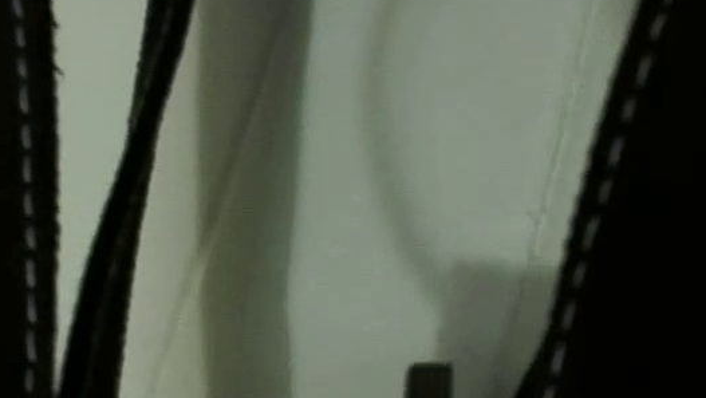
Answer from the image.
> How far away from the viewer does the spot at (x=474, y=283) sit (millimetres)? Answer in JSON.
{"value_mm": 215}
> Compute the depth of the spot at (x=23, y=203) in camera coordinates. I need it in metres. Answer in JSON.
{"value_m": 0.137}
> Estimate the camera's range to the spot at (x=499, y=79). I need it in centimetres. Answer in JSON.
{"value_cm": 23.3}
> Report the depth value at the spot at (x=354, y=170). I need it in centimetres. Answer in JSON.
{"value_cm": 23.9}
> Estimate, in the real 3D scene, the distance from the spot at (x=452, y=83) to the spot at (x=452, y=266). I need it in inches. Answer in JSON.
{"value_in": 1.8}
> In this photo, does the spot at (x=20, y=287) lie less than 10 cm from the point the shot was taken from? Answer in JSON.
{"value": false}
